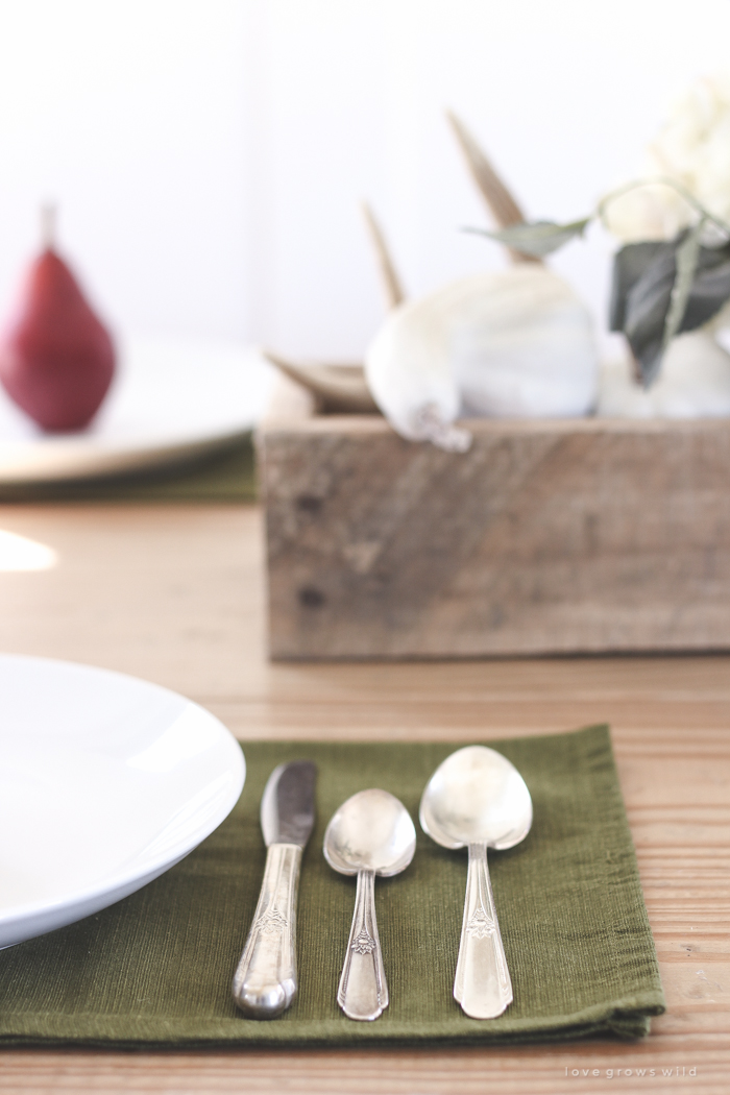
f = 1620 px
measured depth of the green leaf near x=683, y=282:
0.861 meters
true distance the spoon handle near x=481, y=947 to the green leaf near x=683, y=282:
0.395 meters
